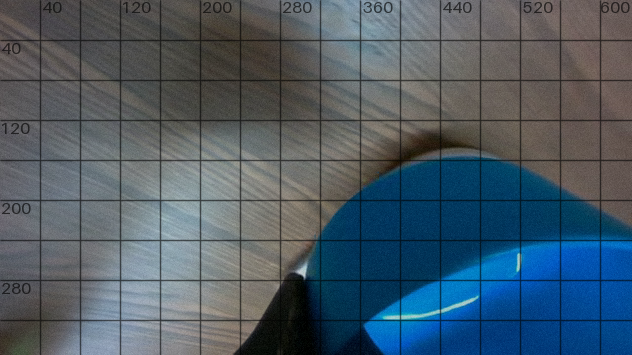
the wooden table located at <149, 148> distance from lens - 9.1 inches
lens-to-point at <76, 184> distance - 9.3 inches
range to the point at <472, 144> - 10.8 inches
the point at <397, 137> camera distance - 10.2 inches
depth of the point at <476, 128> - 10.6 inches
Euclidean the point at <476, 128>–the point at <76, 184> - 12.5 inches
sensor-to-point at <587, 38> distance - 9.6 inches
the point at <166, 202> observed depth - 10.0 inches
